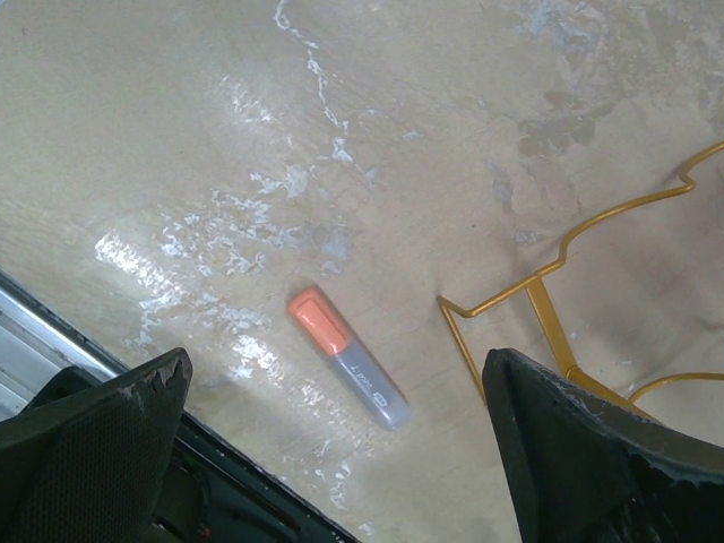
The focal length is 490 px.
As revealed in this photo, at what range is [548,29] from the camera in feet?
1.050

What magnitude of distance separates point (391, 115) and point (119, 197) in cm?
17.8

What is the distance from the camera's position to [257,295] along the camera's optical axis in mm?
323

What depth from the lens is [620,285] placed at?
14.20 inches

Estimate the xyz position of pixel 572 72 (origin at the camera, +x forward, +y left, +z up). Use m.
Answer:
(0.328, -0.144, 0.135)

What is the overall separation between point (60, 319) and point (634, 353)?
40.9cm

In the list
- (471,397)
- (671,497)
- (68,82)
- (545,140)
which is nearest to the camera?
(671,497)

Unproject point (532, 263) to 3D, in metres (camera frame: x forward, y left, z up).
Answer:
(0.347, -0.123, 0.006)

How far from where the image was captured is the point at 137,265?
30.9 cm

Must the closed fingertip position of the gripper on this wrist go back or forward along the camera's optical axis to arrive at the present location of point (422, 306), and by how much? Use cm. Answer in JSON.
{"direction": "forward", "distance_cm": 19.2}

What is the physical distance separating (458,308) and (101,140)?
0.252 metres

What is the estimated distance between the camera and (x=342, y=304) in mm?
332

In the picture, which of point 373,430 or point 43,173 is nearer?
point 43,173

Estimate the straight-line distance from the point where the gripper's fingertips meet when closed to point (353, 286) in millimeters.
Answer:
183

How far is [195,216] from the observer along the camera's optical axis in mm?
308

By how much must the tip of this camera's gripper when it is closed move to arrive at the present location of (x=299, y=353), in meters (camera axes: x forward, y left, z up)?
(0.185, 0.038, -0.030)

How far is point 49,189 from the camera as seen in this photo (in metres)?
0.294

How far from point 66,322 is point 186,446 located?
11.2 cm

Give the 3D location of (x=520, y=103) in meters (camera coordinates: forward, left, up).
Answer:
(0.326, -0.108, 0.113)

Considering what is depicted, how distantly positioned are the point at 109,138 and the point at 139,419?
9.21 inches

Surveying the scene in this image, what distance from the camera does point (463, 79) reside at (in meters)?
0.318

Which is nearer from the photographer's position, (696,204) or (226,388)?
(226,388)

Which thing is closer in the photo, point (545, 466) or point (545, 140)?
point (545, 466)

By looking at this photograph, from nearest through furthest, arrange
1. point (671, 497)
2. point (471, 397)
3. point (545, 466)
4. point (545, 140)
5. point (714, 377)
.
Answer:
point (671, 497) → point (545, 466) → point (545, 140) → point (471, 397) → point (714, 377)

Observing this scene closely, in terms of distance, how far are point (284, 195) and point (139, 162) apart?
0.089 m

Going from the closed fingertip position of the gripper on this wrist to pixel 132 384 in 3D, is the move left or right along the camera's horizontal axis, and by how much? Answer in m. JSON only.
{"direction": "left", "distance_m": 0.049}

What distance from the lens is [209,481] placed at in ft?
1.082
